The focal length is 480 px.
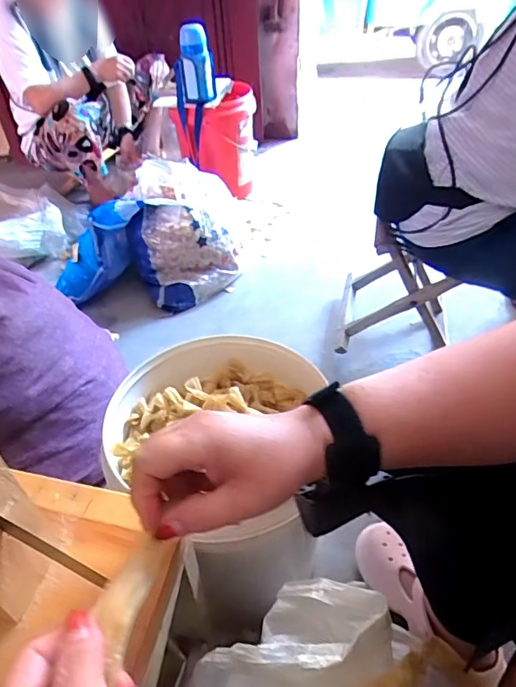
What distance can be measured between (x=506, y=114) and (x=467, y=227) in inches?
6.61

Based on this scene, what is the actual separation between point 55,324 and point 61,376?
9.7 cm

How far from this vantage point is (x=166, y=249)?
4.278ft

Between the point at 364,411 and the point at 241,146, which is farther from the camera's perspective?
the point at 241,146

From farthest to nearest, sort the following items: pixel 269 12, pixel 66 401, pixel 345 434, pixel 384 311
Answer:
pixel 269 12, pixel 384 311, pixel 66 401, pixel 345 434

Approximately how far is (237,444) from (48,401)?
25.54 inches

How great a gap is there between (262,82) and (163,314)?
4.594ft

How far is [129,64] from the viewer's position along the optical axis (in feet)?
4.95

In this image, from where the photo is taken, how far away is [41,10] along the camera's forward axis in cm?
147.0

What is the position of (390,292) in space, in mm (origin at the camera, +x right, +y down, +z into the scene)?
(329, -125, 1203)

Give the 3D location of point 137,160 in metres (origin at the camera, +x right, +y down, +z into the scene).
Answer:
(-0.441, -0.670, 1.750)

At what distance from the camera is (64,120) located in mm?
1486

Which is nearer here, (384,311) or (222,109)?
(384,311)

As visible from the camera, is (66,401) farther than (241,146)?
No

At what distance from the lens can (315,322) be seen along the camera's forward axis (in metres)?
1.27

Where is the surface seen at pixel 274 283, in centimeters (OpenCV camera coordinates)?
(4.9, -17.9, 143.0)

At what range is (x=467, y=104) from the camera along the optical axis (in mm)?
764

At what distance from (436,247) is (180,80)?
114.1 centimetres

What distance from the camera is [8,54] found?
1.47 m

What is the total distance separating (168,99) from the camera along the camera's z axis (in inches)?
63.54

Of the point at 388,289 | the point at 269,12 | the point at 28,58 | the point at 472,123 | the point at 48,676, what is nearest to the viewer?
the point at 48,676

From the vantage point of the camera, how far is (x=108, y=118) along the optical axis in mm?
1759

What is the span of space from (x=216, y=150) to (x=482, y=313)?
105.4cm
